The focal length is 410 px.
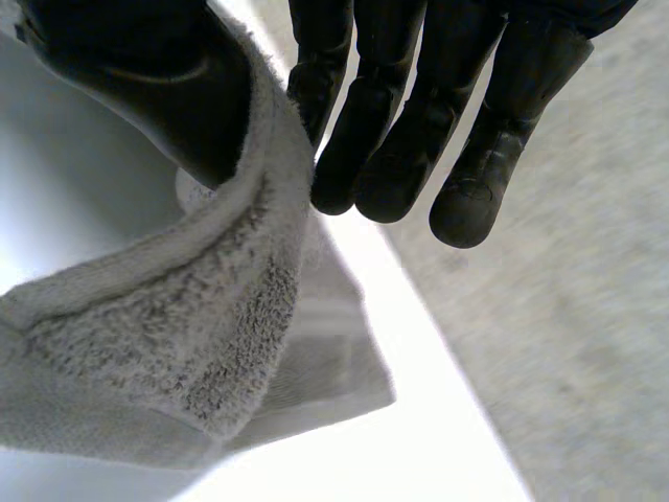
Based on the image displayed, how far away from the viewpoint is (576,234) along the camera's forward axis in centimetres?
49.0

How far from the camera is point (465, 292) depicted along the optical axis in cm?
56.3

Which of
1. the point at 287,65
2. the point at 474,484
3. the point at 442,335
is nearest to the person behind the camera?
the point at 474,484

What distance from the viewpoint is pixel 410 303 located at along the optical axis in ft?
1.88

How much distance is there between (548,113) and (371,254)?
28.6cm

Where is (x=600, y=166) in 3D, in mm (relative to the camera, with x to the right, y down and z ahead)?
(315, -94, 477)

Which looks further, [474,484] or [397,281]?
[397,281]

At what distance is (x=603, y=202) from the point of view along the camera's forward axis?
47.6 cm

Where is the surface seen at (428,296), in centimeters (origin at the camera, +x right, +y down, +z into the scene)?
(13.9, 7.0, 59.2)

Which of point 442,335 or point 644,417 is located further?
point 442,335

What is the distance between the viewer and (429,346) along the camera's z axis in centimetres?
54.2

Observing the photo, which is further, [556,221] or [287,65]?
[287,65]

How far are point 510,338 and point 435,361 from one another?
101 millimetres

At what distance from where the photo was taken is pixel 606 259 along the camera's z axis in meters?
0.47

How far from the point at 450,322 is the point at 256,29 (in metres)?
0.60

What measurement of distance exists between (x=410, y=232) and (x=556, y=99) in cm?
25.0

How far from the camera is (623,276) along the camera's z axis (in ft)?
1.52

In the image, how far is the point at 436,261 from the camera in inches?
23.06

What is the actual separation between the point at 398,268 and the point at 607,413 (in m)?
0.30

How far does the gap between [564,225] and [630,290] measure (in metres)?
0.10

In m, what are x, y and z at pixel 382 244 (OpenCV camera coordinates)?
(0.075, -0.005, 0.608)

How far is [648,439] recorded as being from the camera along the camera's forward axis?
1.477ft

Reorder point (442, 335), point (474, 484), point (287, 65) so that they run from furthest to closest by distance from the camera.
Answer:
point (287, 65)
point (442, 335)
point (474, 484)
